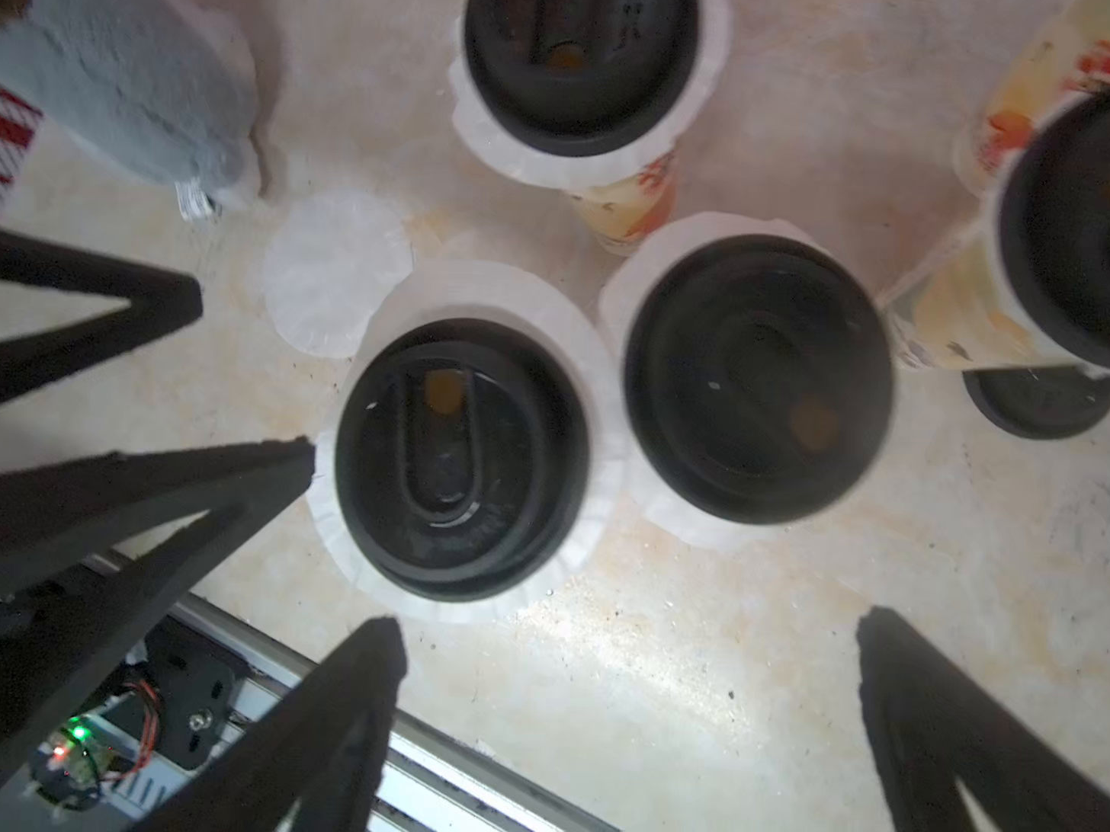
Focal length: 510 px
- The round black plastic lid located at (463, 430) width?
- It's about 8.3cm across.
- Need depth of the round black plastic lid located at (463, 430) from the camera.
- It's 16.8cm away.
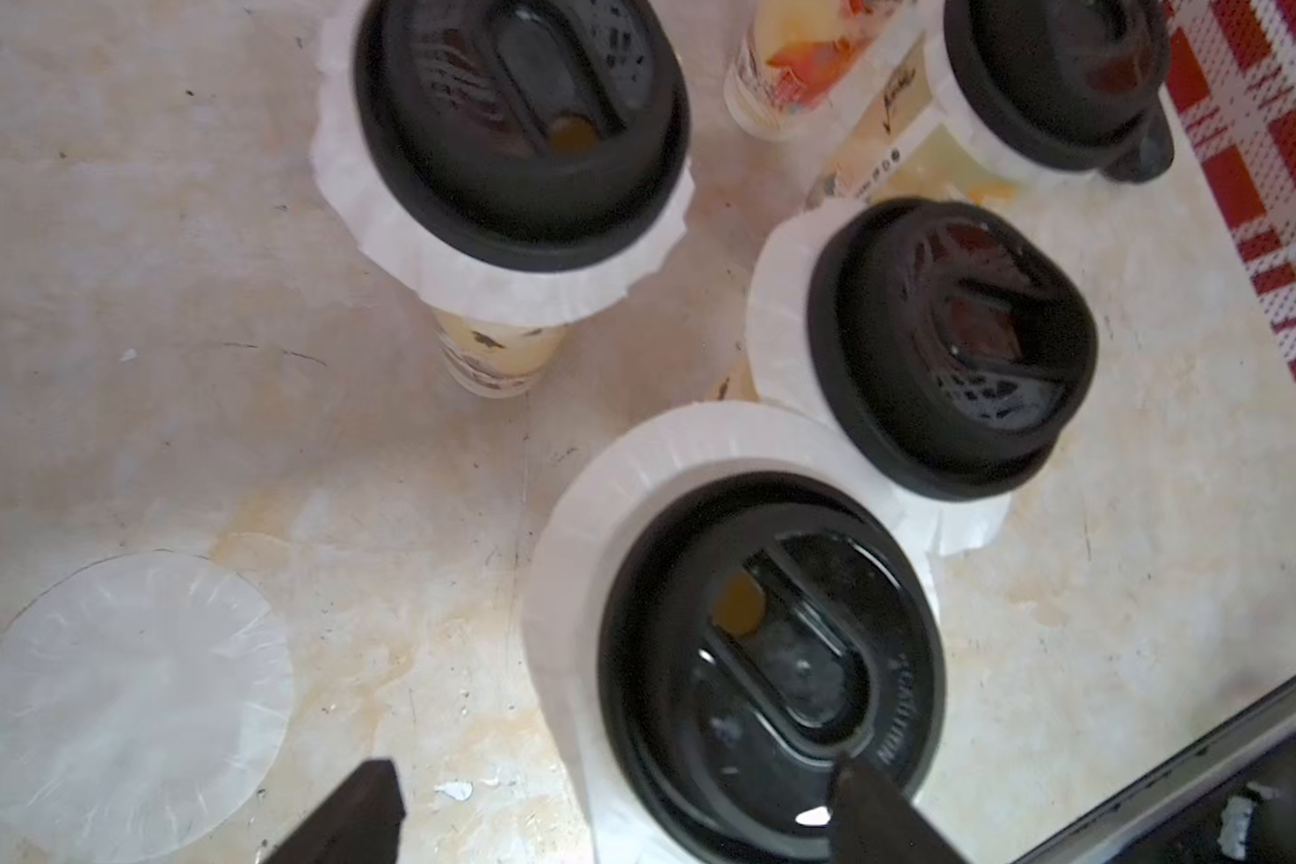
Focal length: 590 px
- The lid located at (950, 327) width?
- It's about 7.9cm across.
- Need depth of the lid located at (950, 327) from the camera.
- It's 16.1cm away.
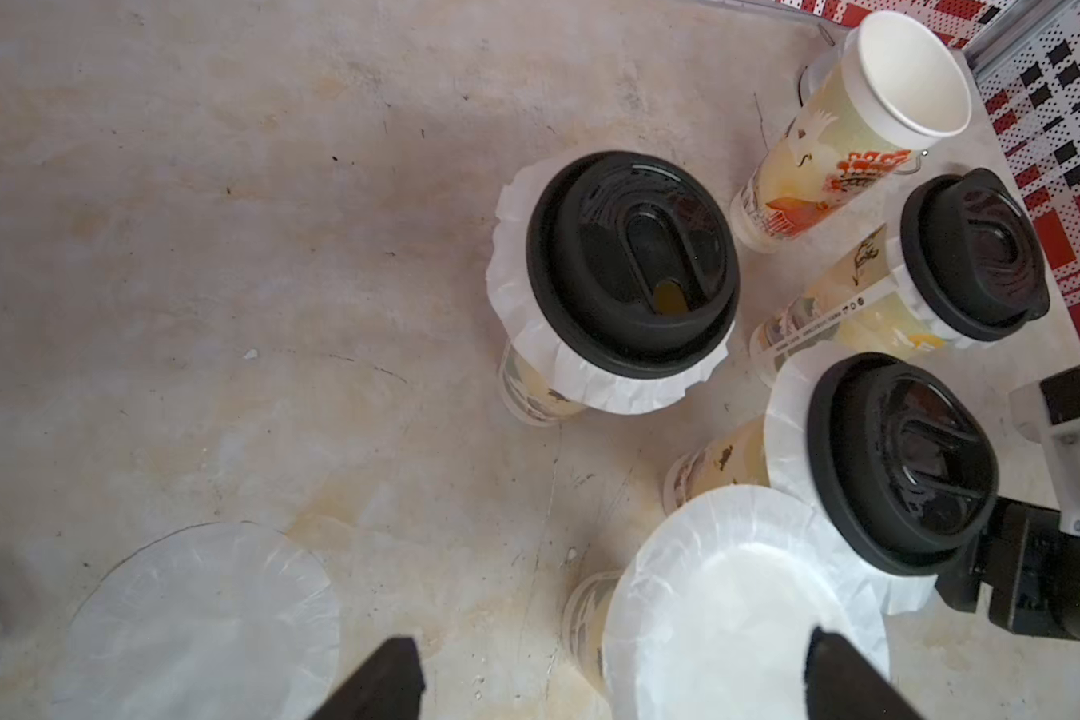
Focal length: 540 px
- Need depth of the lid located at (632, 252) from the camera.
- It's 20.0cm away.
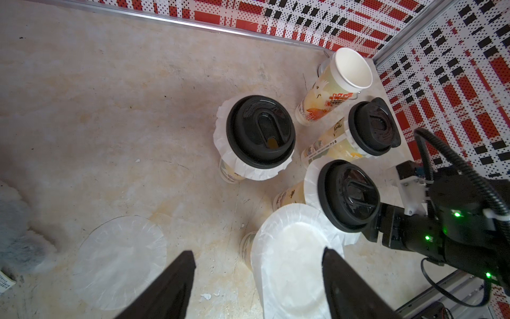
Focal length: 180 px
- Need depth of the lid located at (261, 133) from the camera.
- It's 20.2cm away.
